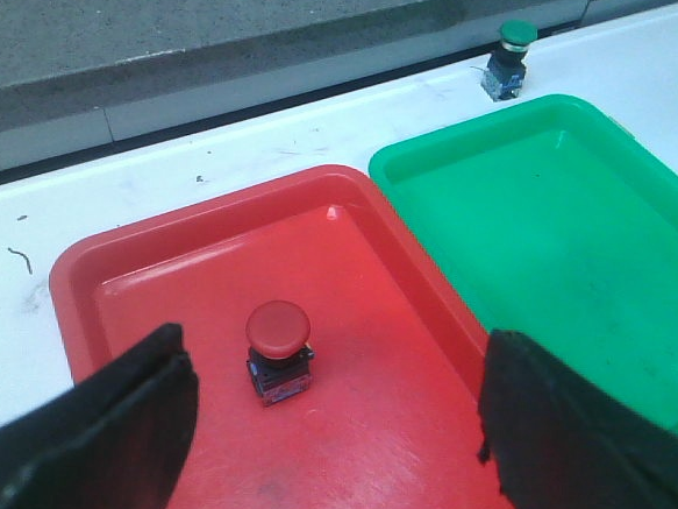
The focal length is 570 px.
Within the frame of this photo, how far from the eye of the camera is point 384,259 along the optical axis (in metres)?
0.466

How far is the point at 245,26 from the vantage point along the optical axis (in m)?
0.508

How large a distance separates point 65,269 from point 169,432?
35.9 cm

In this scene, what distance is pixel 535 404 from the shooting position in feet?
0.300

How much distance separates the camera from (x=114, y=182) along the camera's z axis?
509 millimetres

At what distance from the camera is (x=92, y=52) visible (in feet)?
1.530

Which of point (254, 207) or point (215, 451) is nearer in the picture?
point (215, 451)

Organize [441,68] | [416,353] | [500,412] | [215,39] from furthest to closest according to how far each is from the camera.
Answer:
[441,68], [215,39], [416,353], [500,412]

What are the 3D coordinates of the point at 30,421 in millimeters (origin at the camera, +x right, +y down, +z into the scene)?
(-39, 21, 74)

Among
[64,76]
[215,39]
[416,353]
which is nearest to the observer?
[416,353]

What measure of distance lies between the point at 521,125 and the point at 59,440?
1.850 feet

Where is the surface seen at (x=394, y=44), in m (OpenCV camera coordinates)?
(0.059, -0.222, 0.598)

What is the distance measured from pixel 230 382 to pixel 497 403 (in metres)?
0.317

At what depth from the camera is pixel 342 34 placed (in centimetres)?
54.3

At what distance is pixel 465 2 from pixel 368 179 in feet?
0.809

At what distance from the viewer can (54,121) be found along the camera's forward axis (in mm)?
483

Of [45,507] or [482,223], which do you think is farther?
[482,223]

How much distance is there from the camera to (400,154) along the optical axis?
515 mm

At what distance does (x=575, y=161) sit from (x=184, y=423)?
0.545 meters

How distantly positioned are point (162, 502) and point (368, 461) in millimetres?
293

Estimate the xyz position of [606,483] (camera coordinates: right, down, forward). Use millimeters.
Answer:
(34, 29, 74)

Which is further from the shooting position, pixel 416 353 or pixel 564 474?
pixel 416 353

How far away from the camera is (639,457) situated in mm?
71
